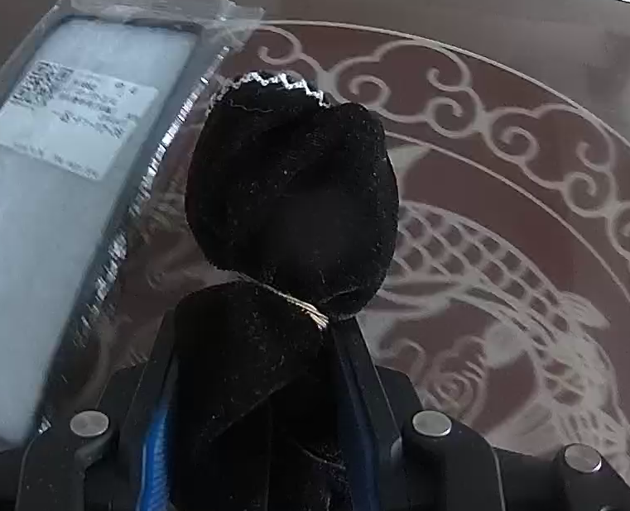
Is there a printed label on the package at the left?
Yes, there is.
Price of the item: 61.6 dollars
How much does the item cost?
The item costs 61.6 dollars.
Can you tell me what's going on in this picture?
A gripper is around a dark, soft fabric bundle above a brown surface with pale swirls and a fish design, next to a clear plastic package with a label.
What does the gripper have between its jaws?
It has a black fabric pouch with a cord around it between its jaws.
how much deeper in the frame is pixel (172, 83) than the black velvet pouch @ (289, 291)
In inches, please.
1.6 in
